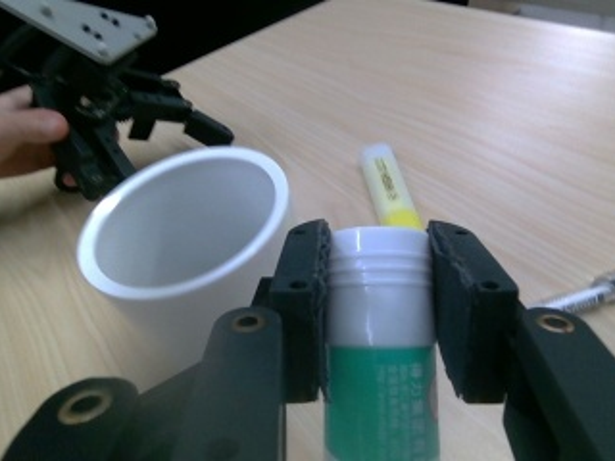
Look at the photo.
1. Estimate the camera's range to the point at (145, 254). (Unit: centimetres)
20.4 cm
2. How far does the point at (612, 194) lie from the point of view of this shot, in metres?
0.251 m
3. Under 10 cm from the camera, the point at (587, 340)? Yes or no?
yes
